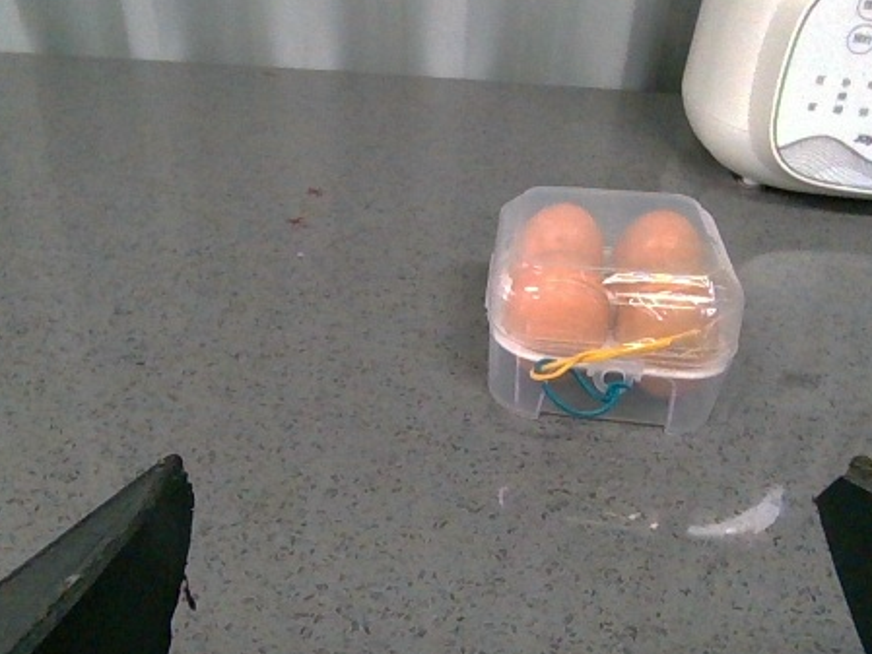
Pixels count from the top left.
<question>Along the gripper's pointing direction, would the box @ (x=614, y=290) lie beyond a 4 inches advance? Return a boolean.</question>
<answer>true</answer>
<question>If I wanted my jaws lined up with the box, how far would I slide sideways, in inches?</question>
<answer>right by 2.4 inches</answer>
<question>how far do the fingers have to go forward to get to the egg @ (x=566, y=231)
Answer in inches.</question>
<answer>about 9.5 inches</answer>
